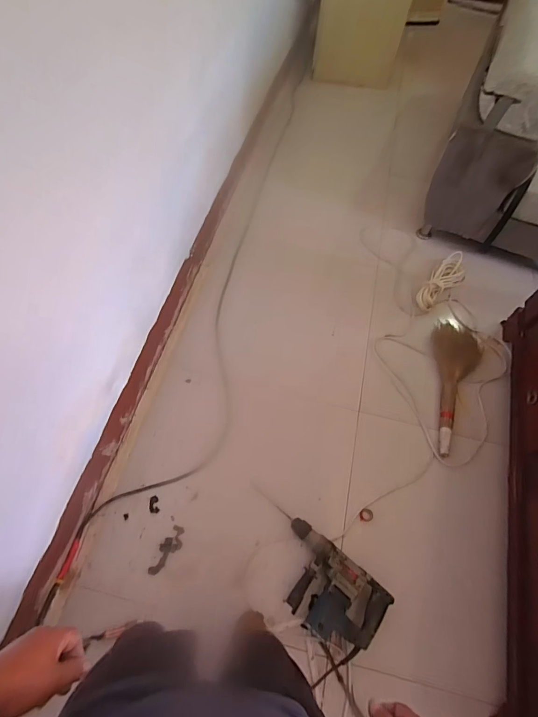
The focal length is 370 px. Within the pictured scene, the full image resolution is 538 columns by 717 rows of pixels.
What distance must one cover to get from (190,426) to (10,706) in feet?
3.265

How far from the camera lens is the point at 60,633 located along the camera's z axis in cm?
44.7

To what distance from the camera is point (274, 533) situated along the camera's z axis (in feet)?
3.944

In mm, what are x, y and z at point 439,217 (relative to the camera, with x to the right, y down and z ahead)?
(821, -680, 1780)

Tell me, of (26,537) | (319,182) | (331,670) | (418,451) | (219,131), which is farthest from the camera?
(319,182)

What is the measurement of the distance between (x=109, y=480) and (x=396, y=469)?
0.992 metres

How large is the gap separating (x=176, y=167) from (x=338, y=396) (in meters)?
1.017

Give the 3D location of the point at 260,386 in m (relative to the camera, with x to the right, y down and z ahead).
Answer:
(-0.033, 0.113, 1.473)

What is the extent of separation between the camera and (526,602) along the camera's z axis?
995 millimetres

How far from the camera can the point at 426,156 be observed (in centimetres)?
215.5

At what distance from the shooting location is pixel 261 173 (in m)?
1.941

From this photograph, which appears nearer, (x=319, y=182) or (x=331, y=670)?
(x=331, y=670)

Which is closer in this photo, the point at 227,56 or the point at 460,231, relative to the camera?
the point at 227,56

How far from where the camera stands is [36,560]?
968 millimetres

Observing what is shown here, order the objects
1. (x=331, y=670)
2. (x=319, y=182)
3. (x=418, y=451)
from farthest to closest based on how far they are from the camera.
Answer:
(x=319, y=182)
(x=418, y=451)
(x=331, y=670)

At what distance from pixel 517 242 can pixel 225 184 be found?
1.435 metres

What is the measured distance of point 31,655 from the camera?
403mm

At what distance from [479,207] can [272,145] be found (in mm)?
1169

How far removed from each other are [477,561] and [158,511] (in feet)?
3.625

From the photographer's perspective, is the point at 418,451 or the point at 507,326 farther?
the point at 507,326

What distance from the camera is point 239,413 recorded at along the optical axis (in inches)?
55.45

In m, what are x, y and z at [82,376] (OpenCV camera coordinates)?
(-0.511, 0.049, 1.013)

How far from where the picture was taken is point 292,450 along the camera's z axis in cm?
136.8
